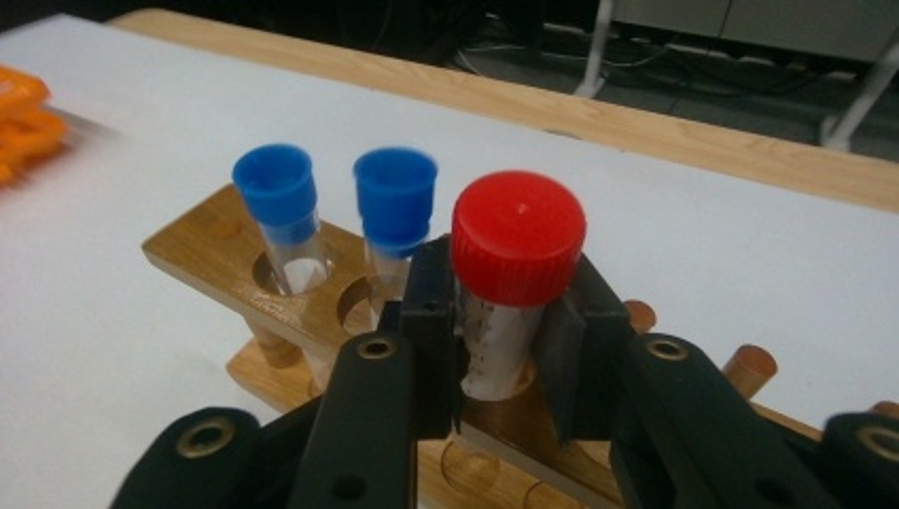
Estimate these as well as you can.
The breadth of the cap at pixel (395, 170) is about 0.014 meters.
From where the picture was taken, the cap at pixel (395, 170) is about 0.091 meters away.
